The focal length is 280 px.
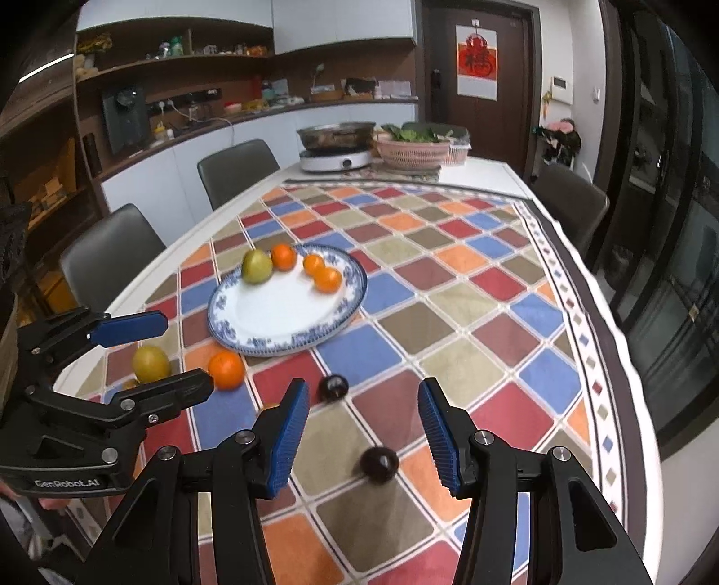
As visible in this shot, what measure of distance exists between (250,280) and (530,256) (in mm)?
450

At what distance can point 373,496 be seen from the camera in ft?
0.586

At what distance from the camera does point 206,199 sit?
3.639 ft

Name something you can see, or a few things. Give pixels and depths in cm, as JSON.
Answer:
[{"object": "yellow fruit", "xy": [151, 363], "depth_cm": 23.5}, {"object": "blue-and-white plate", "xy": [269, 324], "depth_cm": 31.6}, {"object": "green pear", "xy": [257, 266], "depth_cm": 35.4}, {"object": "pan", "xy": [337, 141], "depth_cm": 71.0}]

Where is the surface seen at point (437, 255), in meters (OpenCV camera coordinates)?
(0.112, -0.083, 0.410)

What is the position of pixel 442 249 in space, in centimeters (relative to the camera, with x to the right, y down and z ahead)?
(12.6, -9.7, 42.4)

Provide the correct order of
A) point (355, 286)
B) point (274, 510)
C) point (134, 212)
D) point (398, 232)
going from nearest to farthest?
point (274, 510), point (355, 286), point (398, 232), point (134, 212)

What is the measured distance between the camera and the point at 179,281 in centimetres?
40.8

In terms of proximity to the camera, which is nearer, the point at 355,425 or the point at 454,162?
the point at 355,425

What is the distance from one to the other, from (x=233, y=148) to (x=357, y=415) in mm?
1055

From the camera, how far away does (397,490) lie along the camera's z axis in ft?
0.594

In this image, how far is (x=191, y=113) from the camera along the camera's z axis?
3.590 ft

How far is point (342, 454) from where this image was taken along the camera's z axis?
0.677 ft

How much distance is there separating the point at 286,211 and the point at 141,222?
1.944ft

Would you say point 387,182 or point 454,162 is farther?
point 454,162

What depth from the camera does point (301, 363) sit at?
277 millimetres

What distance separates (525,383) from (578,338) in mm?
120

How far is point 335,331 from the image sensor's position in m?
0.289
